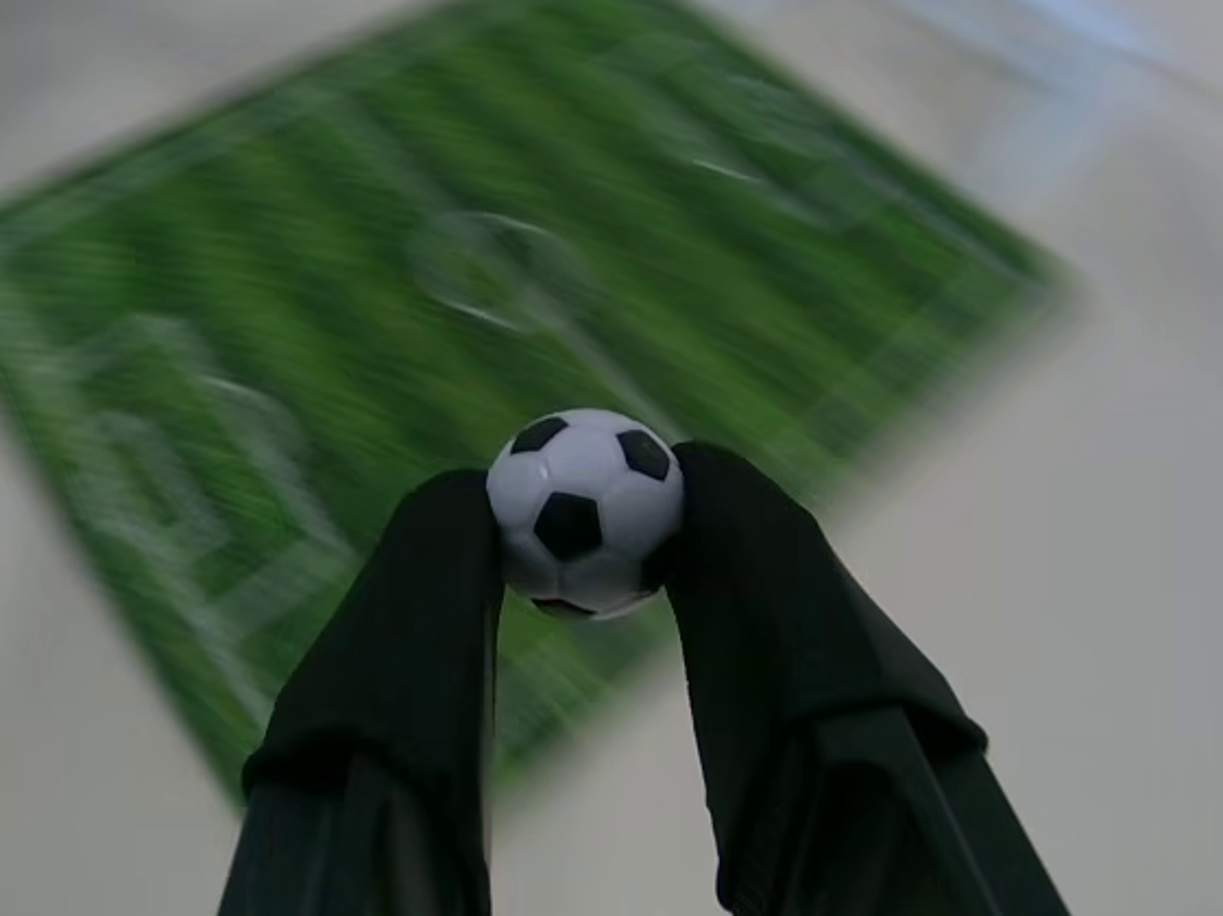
- the soccer ball span across: 0.02 metres
